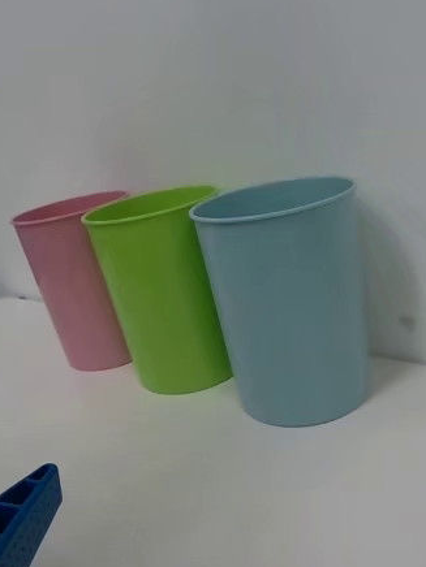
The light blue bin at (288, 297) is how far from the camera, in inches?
Approximately 18.2 inches

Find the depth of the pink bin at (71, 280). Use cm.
Approximately 69.2 centimetres

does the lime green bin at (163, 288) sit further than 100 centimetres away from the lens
No

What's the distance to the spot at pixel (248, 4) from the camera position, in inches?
Approximately 21.8 inches

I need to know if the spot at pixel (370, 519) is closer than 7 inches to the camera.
No

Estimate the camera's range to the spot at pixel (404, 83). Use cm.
Approximately 48.1 centimetres

